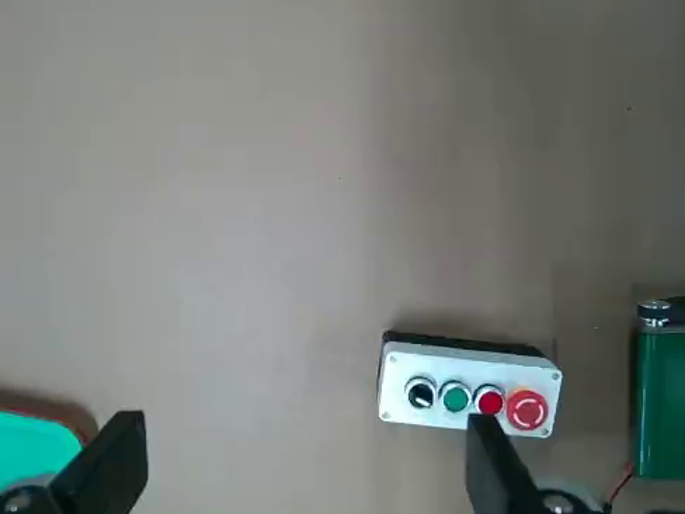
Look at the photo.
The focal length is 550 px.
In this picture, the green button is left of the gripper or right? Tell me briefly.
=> Going by the photo, right.
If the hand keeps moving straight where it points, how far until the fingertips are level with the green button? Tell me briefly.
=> 345 mm or so.
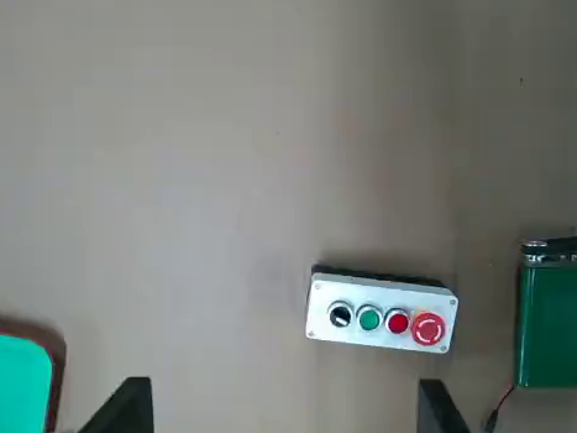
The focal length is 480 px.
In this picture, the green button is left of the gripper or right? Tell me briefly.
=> Going by the photo, right.
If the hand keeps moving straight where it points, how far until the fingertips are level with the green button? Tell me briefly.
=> 380 mm or so.
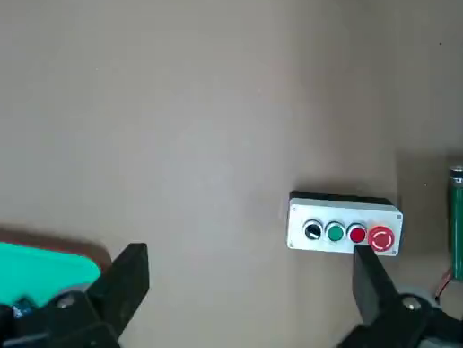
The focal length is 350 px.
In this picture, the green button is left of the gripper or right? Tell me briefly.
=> Going by the photo, right.
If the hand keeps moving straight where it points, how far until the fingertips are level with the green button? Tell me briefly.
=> 347 mm or so.
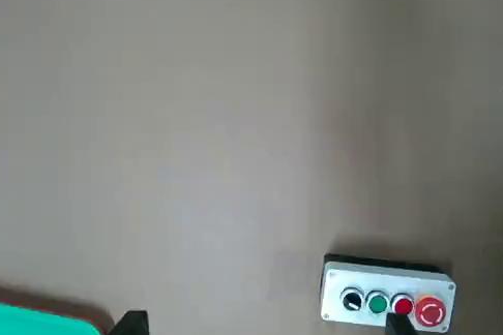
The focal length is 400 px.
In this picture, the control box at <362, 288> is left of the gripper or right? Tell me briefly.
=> Going by the photo, right.
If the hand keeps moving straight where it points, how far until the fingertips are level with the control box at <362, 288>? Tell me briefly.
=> 355 mm or so.
